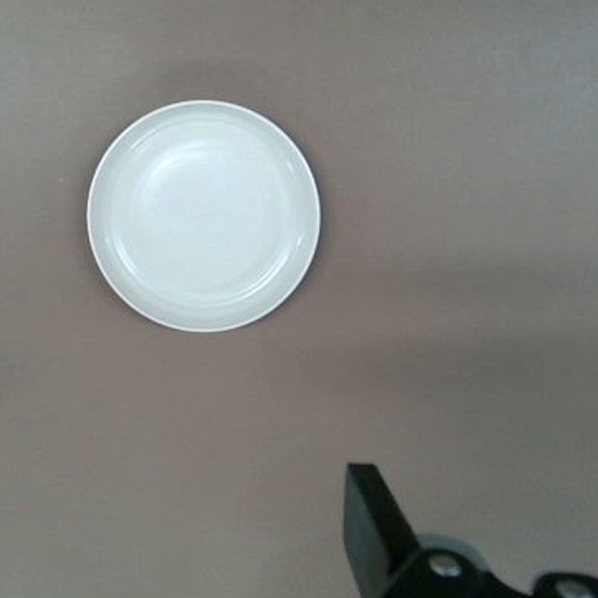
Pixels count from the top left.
Judging by eye, the plate located at column 202, row 205 is 53.6 cm from the camera.
The width across the plate located at column 202, row 205 works out to 19.7 cm.
